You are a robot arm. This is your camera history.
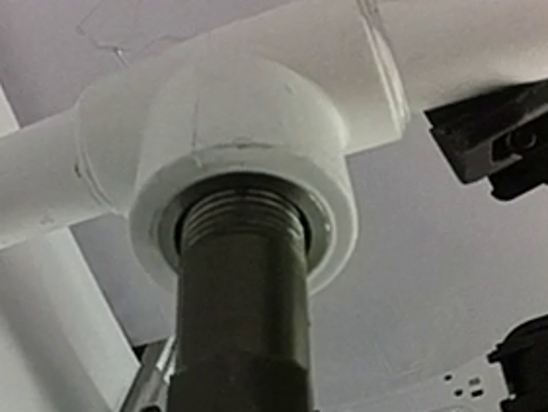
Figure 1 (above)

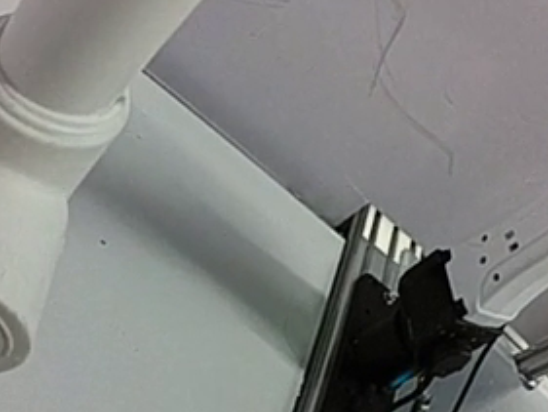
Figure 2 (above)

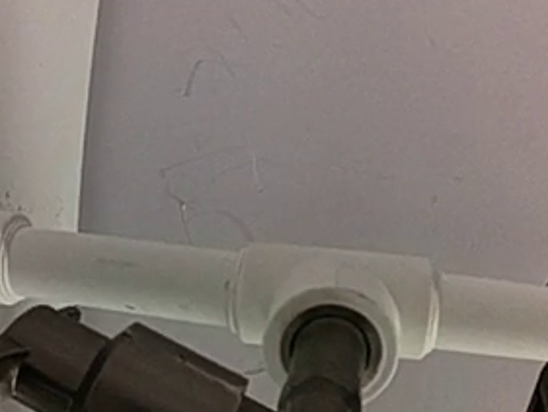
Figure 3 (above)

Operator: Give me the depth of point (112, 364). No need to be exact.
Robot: 4 inches.
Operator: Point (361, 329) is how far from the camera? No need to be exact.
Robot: 7 inches.
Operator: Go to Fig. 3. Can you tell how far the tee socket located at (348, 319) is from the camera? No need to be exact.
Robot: 7 inches.
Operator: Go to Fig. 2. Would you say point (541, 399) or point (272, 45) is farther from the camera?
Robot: Point (541, 399).
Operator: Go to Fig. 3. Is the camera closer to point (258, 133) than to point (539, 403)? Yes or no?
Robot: No.
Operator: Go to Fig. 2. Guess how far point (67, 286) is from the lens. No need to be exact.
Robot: 19 inches.
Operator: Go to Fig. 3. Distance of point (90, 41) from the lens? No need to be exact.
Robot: 28 inches.
